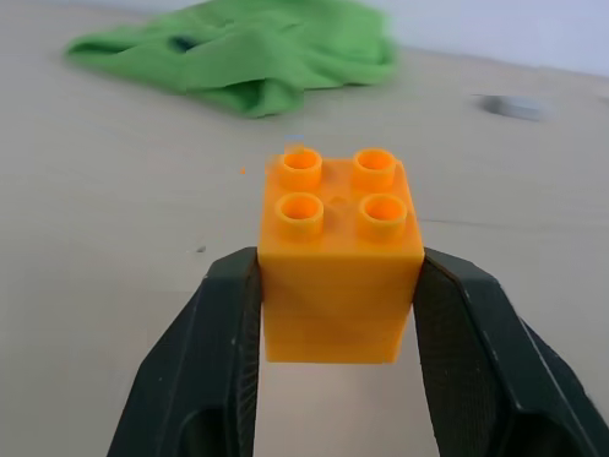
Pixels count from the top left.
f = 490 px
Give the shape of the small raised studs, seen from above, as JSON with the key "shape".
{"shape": "round"}
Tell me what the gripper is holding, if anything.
The gripper is holding an orange toy brick.
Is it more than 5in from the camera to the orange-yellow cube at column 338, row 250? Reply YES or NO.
NO
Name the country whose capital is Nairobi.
Kenya
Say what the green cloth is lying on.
The green cloth is lying on a pale, flat surface.
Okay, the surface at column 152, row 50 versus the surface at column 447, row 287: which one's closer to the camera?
the surface at column 447, row 287
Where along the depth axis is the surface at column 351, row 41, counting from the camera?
approximately 18.0in
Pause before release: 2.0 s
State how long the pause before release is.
2.0 s
